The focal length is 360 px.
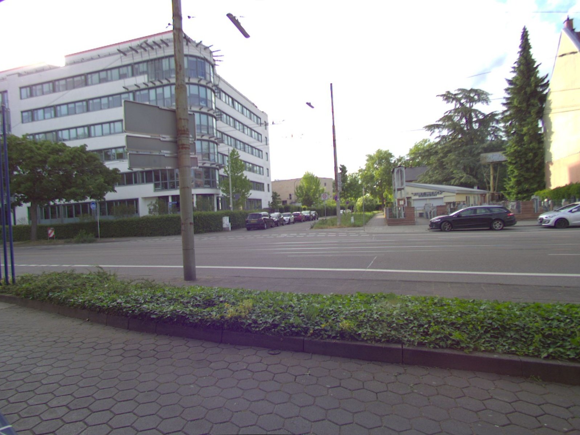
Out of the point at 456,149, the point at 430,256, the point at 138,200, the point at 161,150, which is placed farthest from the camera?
the point at 456,149

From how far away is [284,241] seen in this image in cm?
2154

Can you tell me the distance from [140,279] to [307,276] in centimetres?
479

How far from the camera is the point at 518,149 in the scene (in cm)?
4049

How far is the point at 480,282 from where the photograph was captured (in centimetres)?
781

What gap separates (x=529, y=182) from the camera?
134 feet

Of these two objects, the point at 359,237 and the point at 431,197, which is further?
the point at 431,197

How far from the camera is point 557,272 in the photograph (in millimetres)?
9055

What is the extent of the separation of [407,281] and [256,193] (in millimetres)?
58597

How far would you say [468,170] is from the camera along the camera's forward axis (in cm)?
7715

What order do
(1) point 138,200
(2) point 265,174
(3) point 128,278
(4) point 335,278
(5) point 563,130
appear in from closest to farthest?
(4) point 335,278 < (3) point 128,278 < (5) point 563,130 < (1) point 138,200 < (2) point 265,174

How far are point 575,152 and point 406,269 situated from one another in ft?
103

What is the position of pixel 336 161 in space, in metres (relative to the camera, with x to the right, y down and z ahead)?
(3.90, -4.60, 31.02)

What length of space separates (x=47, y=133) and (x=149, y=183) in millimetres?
16464

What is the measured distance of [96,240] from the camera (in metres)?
29.6

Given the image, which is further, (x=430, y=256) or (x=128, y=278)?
(x=430, y=256)

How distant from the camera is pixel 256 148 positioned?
66895 millimetres

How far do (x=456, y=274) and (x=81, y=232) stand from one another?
30.2m

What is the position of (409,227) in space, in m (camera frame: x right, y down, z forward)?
(8.96, 0.74, 28.15)

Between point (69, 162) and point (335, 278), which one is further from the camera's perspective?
point (69, 162)

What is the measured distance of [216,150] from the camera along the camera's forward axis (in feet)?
145

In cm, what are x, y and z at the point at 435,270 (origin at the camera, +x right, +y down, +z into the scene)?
(389, 138, 1007)

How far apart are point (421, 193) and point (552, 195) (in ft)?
41.3
